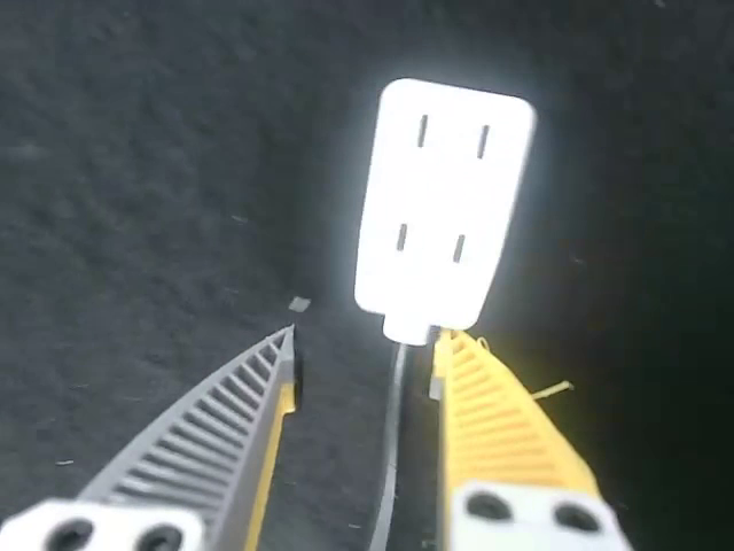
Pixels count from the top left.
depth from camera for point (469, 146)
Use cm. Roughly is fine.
11 cm.
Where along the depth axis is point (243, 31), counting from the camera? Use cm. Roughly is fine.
12 cm.
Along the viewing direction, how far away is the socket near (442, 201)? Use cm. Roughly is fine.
11 cm.
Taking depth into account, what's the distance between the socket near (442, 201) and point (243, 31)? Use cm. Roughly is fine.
6 cm.
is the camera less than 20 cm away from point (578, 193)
Yes.
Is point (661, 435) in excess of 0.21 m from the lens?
No.
